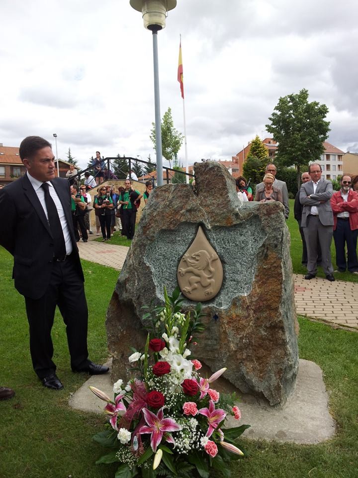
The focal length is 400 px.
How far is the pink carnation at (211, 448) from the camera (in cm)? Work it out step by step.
Edges: (211, 440), (211, 457)
True span ≈ 10.0 cm
Apparent span = 457 − 440 = 17 px
Depth = focal length × true span ÷ apparent span = 400 × 10.0 ÷ 17 = 235.3 cm
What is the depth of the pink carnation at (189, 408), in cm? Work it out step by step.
Edges: (182, 409), (197, 409)
True span ≈ 9.3 cm
Apparent span = 197 − 182 = 15 px
Depth = focal length × true span ÷ apparent span = 400 × 9.3 ÷ 15 = 248.0 cm
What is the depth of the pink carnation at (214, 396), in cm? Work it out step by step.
Edges: (214, 389), (214, 402)
True span ≈ 8.6 cm
Apparent span = 402 − 389 = 13 px
Depth = focal length × true span ÷ apparent span = 400 × 8.6 ÷ 13 = 264.6 cm
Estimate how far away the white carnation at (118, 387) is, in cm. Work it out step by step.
Edges: (119, 379), (117, 393)
True span ≈ 9.7 cm
Apparent span = √((119 − 117)² + (393 − 379)²) = 14 px
Depth = focal length × true span ÷ apparent span = 400 × 9.7 ÷ 14 = 277.1 cm
